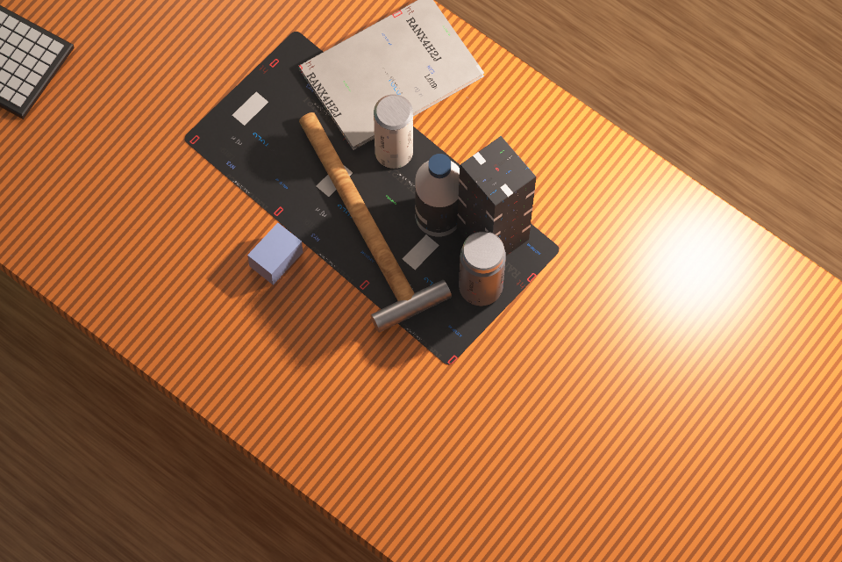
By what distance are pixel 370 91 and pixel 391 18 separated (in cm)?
12.0

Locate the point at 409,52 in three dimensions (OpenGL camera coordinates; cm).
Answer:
(-1.7, 32.2, -338.5)

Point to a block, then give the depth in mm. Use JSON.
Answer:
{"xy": [275, 254], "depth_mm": 3241}

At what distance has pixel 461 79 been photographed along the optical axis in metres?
3.369

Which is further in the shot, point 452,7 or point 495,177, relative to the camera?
point 452,7

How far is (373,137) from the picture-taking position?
131.76 inches

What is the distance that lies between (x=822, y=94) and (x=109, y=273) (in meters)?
1.410

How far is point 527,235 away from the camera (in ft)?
10.744

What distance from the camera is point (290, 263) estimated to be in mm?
3273

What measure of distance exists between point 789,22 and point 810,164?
0.884ft

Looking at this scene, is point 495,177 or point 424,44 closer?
point 495,177

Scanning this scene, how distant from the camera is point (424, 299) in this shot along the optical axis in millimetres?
3233

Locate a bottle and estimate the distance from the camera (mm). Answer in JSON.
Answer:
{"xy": [437, 196], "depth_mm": 3177}

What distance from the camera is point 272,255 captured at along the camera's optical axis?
3.240m

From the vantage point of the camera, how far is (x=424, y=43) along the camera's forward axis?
339.0cm

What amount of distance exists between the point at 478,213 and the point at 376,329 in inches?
8.64

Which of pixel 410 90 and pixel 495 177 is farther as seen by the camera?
pixel 410 90

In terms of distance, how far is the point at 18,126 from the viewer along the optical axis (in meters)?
3.355

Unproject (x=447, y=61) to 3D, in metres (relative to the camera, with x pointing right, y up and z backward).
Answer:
(0.038, 0.308, -3.379)
